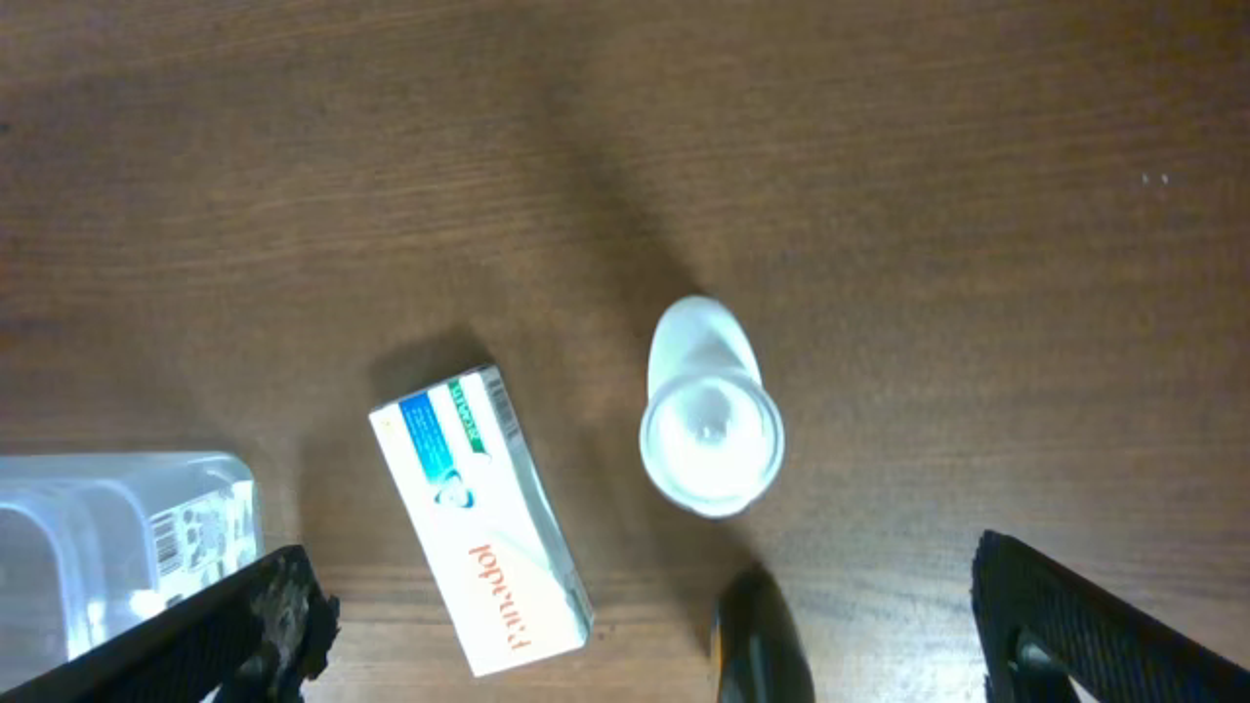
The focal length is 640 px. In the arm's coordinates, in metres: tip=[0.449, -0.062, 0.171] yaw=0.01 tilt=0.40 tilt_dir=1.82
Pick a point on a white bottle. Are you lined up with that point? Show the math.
White bottle: pixel (709, 436)
Spot straight below the gripper: (663, 413)
Offset right in the image ≈ 0.015 m
Offset up in the image ≈ 0.013 m (measured parallel to the ground, though from here the point appears below the landing spot)
Image right, in the arm's axes = (cos(yaw), sin(yaw)) = (cos(0.01), sin(0.01)) = (1.000, 0.010)
Image up, in the arm's axes = (-sin(yaw), cos(yaw)) = (-0.010, 1.000)
Move = offset right × image right + offset up × image up = 0.015 × (1.000, 0.010) + 0.013 × (-0.010, 1.000) = (0.015, 0.013) m
Goal = tip + move = (0.449, -0.062) + (0.015, 0.013) = (0.464, -0.049) m
Length of the move = √(0.015² + 0.013²) = 0.01985 m
Lined up (within 0.02 m)? 0.01985 < 0.02, so yes
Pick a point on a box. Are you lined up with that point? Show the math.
Box: pixel (450, 430)
Spot straight below the gripper: (663, 413)
Offset right in the image ≈ -0.085 m
Offset up in the image ≈ -0.005 m
Image right, in the arm's axes = (cos(yaw), sin(yaw)) = (cos(0.01), sin(0.01)) = (1.000, 0.010)
Image up, in the arm's axes = (-sin(yaw), cos(yaw)) = (-0.010, 1.000)
Move = offset right × image right + offset up × image up = -0.085 × (1.000, 0.010) + (-0.005) × (-0.010, 1.000) = (-0.085, -0.006) m
Goal = tip + move = (0.449, -0.062) + (-0.085, -0.006) = (0.364, -0.068) m
Length of the move = √((-0.085)² + (-0.006)²) = 0.085 m
Lined up (within 0.02 m)? 0.085 ≥ 0.02, so no
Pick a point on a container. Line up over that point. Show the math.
Container: pixel (127, 526)
Spot straight below the gripper: (663, 413)
Offset right in the image ≈ -0.186 m
Offset up in the image ≈ -0.034 m
Image right, in the arm's axes = (cos(yaw), sin(yaw)) = (cos(0.01), sin(0.01)) = (1.000, 0.010)
Image up, in the arm's axes = (-sin(yaw), cos(yaw)) = (-0.010, 1.000)
Move = offset right × image right + offset up × image up = -0.186 × (1.000, 0.010) + (-0.034) × (-0.010, 1.000) = (-0.186, -0.036) m
Goal = tip + move = (0.449, -0.062) + (-0.186, -0.036) = (0.263, -0.098) m
Length of the move = √((-0.186)² + (-0.036)²) = 0.189 m
Lined up before moving (within 0.02 m)? 0.189 ≥ 0.02, so no
